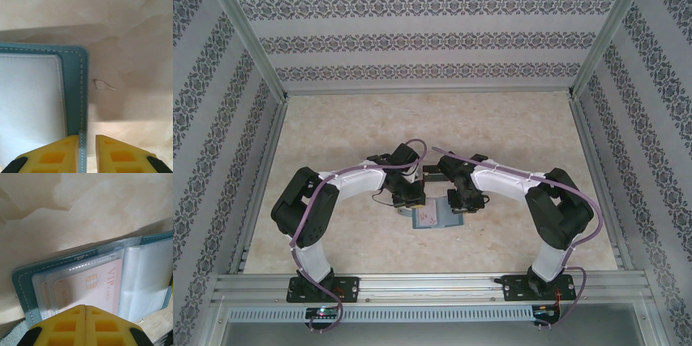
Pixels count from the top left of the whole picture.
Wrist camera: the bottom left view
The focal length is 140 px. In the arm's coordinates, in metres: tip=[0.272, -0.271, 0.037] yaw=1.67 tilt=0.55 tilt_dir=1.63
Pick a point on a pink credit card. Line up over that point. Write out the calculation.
Pink credit card: at (86, 288)
Going straight down, the gripper lands at: (76, 301)
Offset right in the picture ≈ 0.008 m
Offset up in the picture ≈ 0.008 m
Picture right, in the arm's axes = (cos(yaw), sin(yaw)) = (cos(1.67), sin(1.67)) = (-0.099, 0.995)
Picture up, in the arm's axes = (-sin(yaw), cos(yaw)) = (-0.995, -0.099)
Move = offset right × picture right + offset up × picture up = 0.008 × (-0.099, 0.995) + 0.008 × (-0.995, -0.099) = (-0.009, 0.007) m
Target = tip + move = (0.272, -0.271) + (-0.009, 0.007) = (0.263, -0.264) m
Length of the move = √((-0.009)² + 0.007²) = 0.011 m
Already lined up (within 0.02 m)? 0.011 < 0.02, so yes
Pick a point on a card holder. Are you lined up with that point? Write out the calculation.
Card holder: at (22, 281)
Going straight down, the gripper lands at: (76, 301)
Offset right in the picture ≈ -0.033 m
Offset up in the picture ≈ 0.023 m
Picture right, in the arm's axes = (cos(yaw), sin(yaw)) = (cos(1.67), sin(1.67)) = (-0.099, 0.995)
Picture up, in the arm's axes = (-sin(yaw), cos(yaw)) = (-0.995, -0.099)
Move = offset right × picture right + offset up × picture up = -0.033 × (-0.099, 0.995) + 0.023 × (-0.995, -0.099) = (-0.020, -0.035) m
Target = tip + move = (0.272, -0.271) + (-0.020, -0.035) = (0.252, -0.306) m
Length of the move = √((-0.020)² + (-0.035)²) = 0.040 m
Lined up (within 0.02 m)? 0.040 ≥ 0.02, so no
